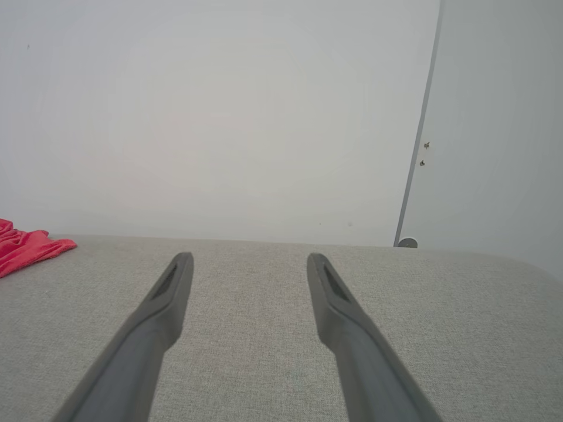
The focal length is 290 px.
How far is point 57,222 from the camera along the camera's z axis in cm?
67.1

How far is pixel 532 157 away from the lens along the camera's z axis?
0.648 meters

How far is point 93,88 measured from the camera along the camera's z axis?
56.0 cm

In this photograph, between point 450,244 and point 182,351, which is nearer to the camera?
point 182,351

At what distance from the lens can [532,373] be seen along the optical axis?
0.247 m

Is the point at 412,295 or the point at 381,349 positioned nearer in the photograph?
the point at 381,349

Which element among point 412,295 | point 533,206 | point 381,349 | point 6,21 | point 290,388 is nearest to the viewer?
point 381,349

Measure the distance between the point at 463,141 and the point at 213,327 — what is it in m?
0.629

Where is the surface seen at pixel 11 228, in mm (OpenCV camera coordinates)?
(-495, 29, 469)

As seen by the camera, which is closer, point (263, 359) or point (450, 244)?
point (263, 359)

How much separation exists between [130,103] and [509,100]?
74.7cm

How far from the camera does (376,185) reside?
619 millimetres

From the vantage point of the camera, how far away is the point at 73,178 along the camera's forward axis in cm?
62.7

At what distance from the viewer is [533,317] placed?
31.7cm

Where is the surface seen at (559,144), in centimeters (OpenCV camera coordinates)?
(56.1, -13.4, 63.7)

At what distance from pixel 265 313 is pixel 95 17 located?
61.6 centimetres

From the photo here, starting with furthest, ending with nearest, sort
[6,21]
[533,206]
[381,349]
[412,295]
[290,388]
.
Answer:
[533,206], [6,21], [412,295], [290,388], [381,349]

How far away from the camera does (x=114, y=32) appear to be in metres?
0.527

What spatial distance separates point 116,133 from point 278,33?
1.232 feet

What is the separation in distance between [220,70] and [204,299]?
435 millimetres

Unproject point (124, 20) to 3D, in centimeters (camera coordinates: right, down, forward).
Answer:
(-28.9, -35.3, 52.0)

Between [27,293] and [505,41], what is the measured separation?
0.863m

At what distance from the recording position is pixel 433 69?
585 mm
